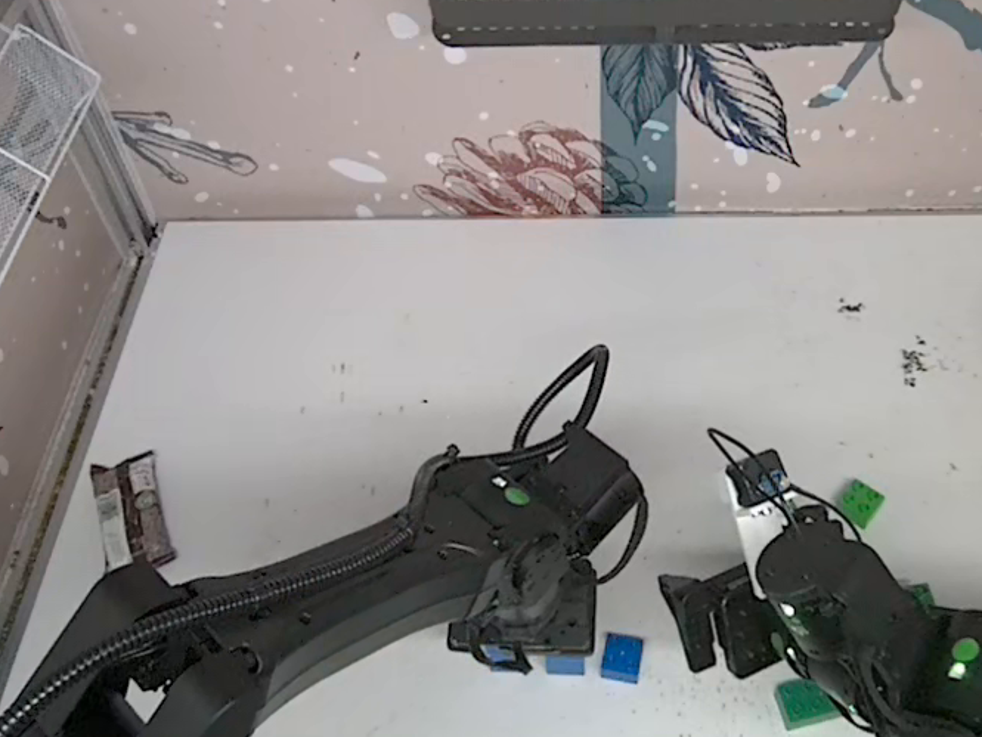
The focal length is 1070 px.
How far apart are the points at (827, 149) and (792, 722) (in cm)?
63.1
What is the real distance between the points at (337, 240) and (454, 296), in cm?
16.8
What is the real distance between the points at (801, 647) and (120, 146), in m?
0.932
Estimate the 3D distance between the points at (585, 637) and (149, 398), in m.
0.559
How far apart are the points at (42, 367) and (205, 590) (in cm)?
80.3
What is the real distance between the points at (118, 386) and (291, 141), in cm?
31.7
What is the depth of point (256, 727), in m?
0.495
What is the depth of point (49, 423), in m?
1.119
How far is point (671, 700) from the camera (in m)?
0.883
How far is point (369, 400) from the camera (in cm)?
107.3
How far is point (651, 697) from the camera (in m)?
0.886
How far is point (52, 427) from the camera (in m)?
1.119
